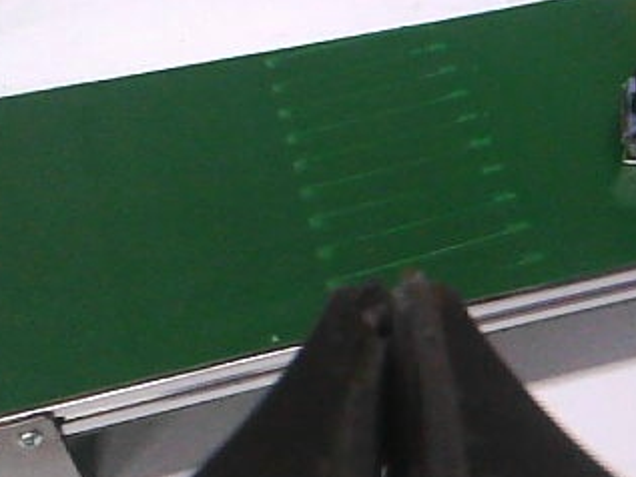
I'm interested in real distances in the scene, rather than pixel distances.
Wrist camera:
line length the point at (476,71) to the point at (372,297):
13.0 in
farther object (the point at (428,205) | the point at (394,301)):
The point at (428,205)
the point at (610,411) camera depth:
16.0 in
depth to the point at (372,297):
4.3 in
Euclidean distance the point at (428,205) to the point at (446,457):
12.1 in
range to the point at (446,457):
3.0 in
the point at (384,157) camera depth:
15.6 in
